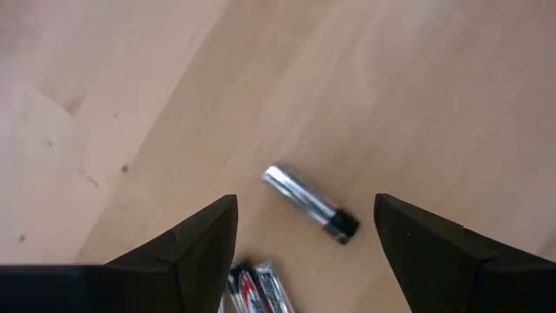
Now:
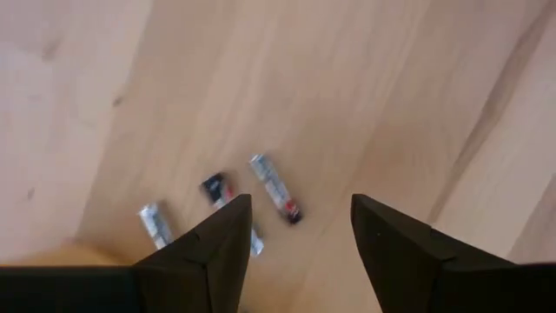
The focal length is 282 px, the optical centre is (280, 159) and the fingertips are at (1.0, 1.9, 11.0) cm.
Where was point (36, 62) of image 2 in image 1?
[57, 111]
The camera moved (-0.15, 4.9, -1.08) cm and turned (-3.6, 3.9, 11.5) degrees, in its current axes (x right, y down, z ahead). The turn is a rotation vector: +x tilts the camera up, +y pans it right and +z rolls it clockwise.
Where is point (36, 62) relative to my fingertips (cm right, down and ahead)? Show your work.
In image 1: (57, 111)
Lens distortion: small
Without the rotation = (57, 111) rotated by (3.6, -3.9, -11.5) degrees = (15, 140)
Shift in y = 140 − 62 = 78 px
Pixels from centre = 140 − 159 = -19 px
Depth = (focal length × move down − pixels from centre × move ahead) ÷ shift = (282 × 4.9 − (-19) × (-1.08)) ÷ 78 = (1381.8 − 20.52) ÷ 78 = 1361.28 ÷ 78 = 17.5 cm
Right of the camera ≈ -15.4 cm
Down from the camera ≈ -6.1 cm
Offset = (right, down, depth) − fingertips = (-15.4, -6.1, 17.5) − (1.0, 1.9, 11.0) = (-16.4, -8.0, 6.5) cm
Between the fingers? no
